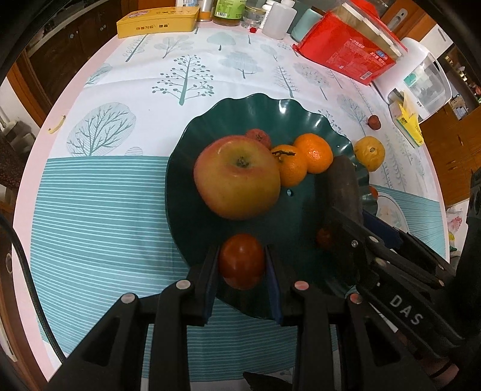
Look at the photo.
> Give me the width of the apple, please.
63 millimeters
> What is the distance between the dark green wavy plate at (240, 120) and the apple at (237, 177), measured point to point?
103 millimeters
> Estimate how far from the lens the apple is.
114 millimeters
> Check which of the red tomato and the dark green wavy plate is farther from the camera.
the dark green wavy plate
